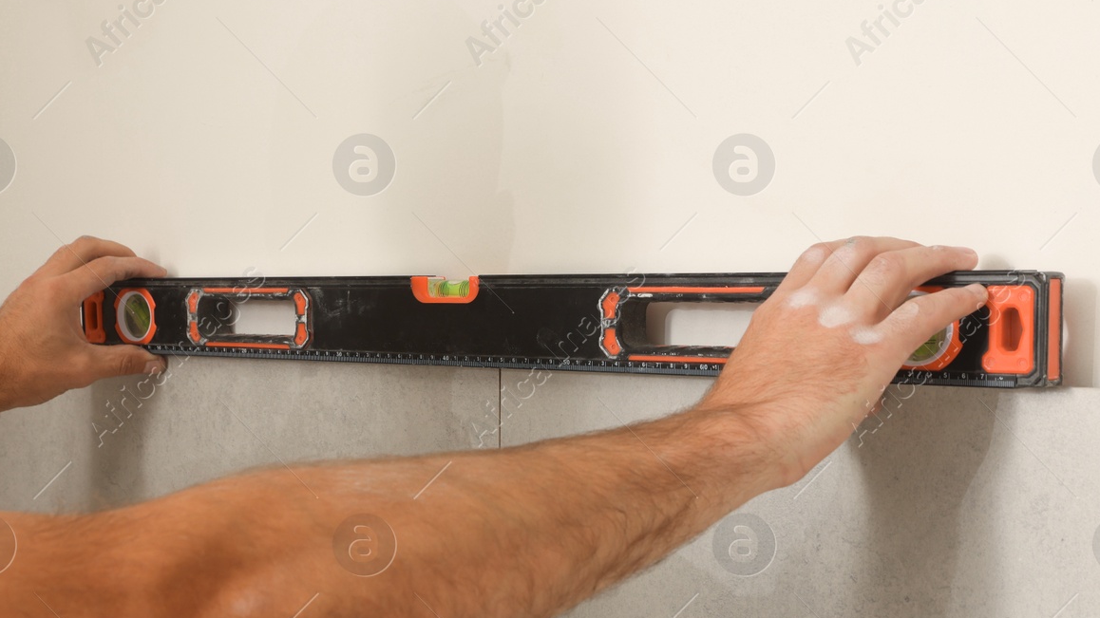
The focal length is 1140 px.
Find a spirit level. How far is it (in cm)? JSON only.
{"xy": [544, 325], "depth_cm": 71.2}
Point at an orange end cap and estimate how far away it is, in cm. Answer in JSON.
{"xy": [1053, 332], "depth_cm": 56.0}
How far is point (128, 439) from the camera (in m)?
0.954
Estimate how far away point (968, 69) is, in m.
0.608
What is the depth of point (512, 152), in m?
0.764
